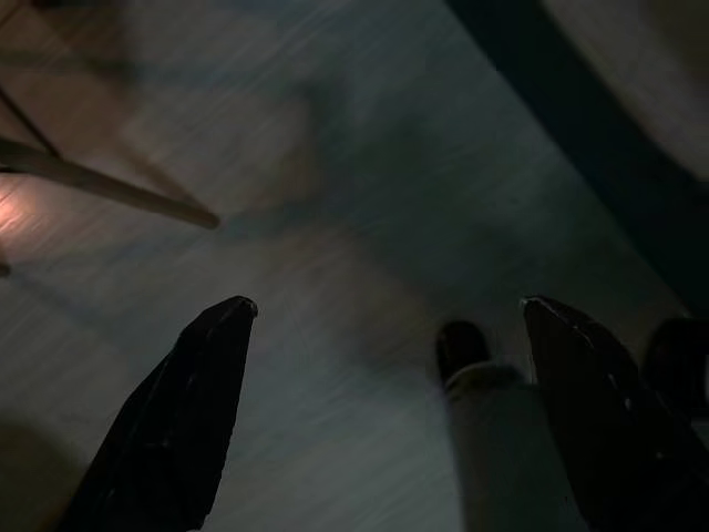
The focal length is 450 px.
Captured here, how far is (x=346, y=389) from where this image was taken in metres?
0.60

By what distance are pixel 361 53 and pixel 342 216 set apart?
21.6 centimetres

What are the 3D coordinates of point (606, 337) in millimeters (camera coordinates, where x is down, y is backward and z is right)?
(14, -85, 47)

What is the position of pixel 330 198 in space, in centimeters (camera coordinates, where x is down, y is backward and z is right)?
(-8.5, -58.2, -3.6)

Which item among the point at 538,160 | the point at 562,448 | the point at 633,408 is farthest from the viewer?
the point at 538,160

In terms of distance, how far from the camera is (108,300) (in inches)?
25.55

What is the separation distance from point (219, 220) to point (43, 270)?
296 millimetres

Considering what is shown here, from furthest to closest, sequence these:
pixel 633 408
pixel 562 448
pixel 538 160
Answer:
pixel 538 160 > pixel 562 448 > pixel 633 408

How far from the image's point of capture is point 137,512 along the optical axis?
0.215 feet

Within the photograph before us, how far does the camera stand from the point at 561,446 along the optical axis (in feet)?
0.30

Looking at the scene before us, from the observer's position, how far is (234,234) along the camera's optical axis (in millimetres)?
604

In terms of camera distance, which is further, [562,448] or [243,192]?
[243,192]

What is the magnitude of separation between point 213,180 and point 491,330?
41.6 centimetres

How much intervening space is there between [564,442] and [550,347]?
0.02 metres

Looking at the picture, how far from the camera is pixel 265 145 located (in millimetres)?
605

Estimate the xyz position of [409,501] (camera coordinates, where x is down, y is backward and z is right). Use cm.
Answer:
(31.8, -60.5, 6.8)

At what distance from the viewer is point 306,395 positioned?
60.7cm

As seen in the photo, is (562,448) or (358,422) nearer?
(562,448)

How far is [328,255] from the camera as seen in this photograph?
0.59m

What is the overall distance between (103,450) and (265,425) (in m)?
0.59

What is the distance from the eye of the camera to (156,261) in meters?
0.63

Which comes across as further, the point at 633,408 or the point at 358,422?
the point at 358,422

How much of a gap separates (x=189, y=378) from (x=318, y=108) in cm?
55.1
